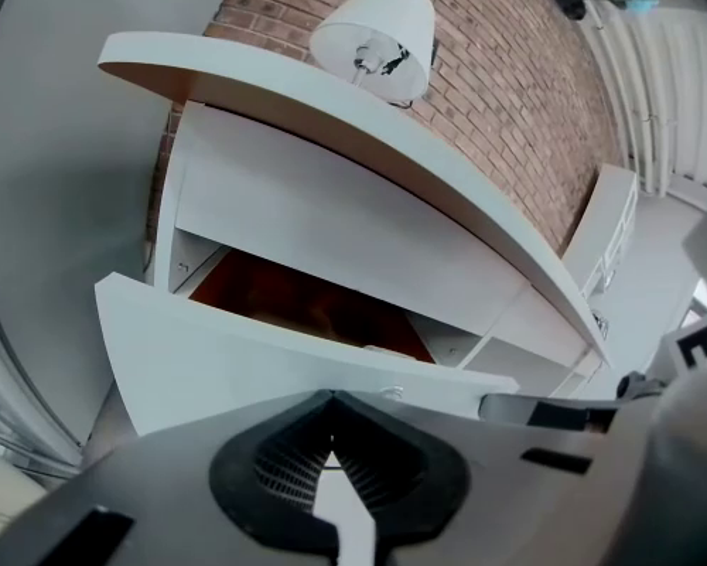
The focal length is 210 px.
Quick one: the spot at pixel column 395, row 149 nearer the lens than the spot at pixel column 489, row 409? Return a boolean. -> True
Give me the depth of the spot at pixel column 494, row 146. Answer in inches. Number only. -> 28.9
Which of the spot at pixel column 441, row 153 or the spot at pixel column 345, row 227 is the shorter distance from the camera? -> spot at pixel column 441, row 153
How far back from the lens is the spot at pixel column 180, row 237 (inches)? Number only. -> 4.8
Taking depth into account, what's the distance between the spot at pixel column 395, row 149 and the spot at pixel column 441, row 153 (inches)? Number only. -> 0.7
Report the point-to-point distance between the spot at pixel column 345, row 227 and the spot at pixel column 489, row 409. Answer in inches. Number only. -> 7.5
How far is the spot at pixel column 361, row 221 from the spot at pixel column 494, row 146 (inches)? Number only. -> 39.0
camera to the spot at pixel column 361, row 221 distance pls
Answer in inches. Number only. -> 5.4
